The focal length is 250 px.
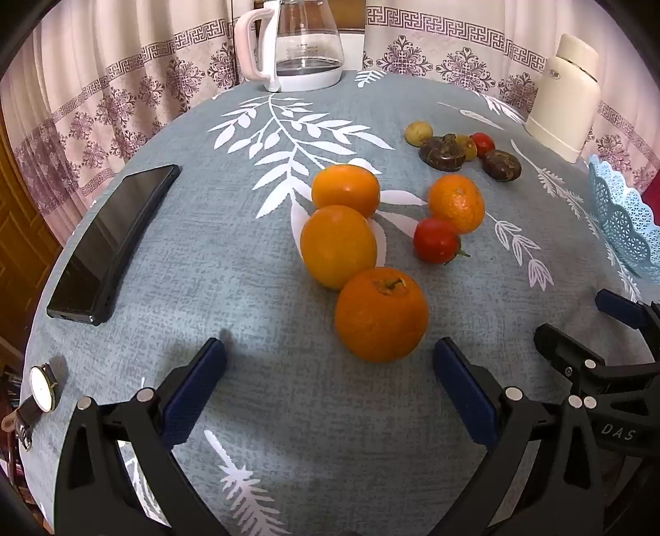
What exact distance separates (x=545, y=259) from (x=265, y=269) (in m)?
0.20

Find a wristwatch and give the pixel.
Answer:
(41,390)

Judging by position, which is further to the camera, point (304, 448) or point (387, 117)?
point (387, 117)

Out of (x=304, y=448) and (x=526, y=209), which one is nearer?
(x=304, y=448)

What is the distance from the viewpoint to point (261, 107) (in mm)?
280

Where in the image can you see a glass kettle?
(297, 45)

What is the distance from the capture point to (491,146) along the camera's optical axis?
20.4 centimetres

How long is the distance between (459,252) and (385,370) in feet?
0.26

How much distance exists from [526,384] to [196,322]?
17.5 centimetres

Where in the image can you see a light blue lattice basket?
(627, 223)

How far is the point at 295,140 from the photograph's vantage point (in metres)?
0.22

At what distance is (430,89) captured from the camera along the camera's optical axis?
349 mm

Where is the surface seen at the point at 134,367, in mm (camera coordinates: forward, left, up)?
(98, 103, -52)

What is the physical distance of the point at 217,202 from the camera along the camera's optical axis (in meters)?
0.17

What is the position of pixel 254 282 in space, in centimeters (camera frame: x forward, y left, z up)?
(13.0, 3.8, -0.6)

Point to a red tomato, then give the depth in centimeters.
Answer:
(436,240), 12.7 centimeters

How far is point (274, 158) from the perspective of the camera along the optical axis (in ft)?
0.67

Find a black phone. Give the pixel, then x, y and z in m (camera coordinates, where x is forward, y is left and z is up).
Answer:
(111, 243), at (0.137, 0.160, 0.019)

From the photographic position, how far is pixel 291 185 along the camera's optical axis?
7.07 inches

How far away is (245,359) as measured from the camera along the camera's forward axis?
0.11 meters

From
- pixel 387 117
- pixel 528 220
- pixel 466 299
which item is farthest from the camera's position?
pixel 387 117

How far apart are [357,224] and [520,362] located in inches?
4.54
